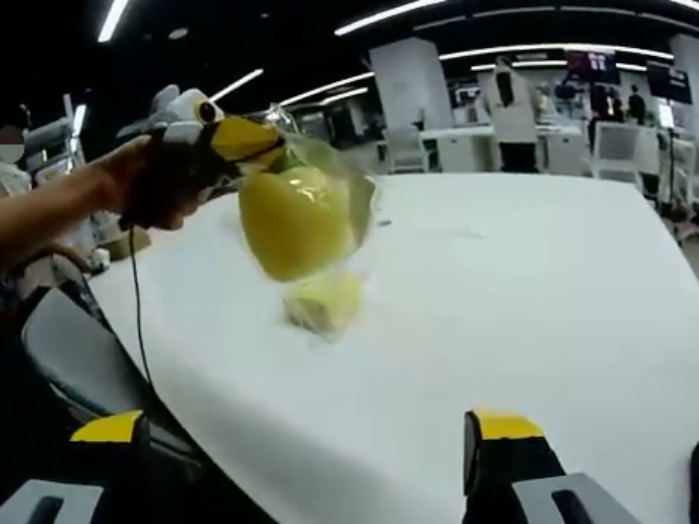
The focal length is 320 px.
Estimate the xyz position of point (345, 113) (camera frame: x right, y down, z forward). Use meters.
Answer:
(-0.003, -2.648, 5.256)

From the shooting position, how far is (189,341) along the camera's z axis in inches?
17.37

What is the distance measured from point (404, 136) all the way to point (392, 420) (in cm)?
343.3

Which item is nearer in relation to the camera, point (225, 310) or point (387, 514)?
point (387, 514)

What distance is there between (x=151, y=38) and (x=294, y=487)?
4136 millimetres

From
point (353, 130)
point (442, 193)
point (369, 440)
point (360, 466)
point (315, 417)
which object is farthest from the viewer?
point (353, 130)

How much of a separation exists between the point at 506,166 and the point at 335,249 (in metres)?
2.781

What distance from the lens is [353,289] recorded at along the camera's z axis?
1.439 feet

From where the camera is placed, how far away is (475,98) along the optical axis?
490.2 centimetres

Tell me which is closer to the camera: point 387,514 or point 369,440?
point 387,514

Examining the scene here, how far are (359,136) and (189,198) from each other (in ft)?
18.333

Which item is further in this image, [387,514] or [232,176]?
[232,176]

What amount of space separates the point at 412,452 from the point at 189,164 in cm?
29.4

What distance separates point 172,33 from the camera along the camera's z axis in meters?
2.549

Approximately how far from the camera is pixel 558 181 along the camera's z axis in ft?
2.746

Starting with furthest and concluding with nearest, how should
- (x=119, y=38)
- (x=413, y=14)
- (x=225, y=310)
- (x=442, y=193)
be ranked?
(x=413, y=14) → (x=119, y=38) → (x=442, y=193) → (x=225, y=310)

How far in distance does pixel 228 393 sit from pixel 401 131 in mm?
3443

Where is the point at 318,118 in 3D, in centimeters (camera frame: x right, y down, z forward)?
(-48.4, -256.2, 523.6)

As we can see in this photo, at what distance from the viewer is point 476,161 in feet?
9.637

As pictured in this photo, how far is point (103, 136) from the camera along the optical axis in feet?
12.556

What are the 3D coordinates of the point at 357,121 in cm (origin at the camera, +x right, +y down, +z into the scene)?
(20.5, -251.7, 531.4)

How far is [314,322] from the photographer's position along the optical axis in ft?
1.375

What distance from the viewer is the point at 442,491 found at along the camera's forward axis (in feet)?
0.598
